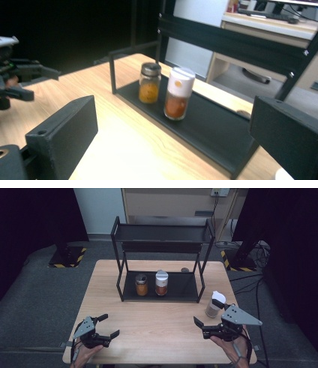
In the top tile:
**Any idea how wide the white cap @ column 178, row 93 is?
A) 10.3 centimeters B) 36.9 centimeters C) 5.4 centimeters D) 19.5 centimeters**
C

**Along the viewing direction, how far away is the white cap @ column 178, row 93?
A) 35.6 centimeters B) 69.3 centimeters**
A

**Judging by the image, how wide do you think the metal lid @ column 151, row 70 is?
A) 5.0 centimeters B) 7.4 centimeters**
A

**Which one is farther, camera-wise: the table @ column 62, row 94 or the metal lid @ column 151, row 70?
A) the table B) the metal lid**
A

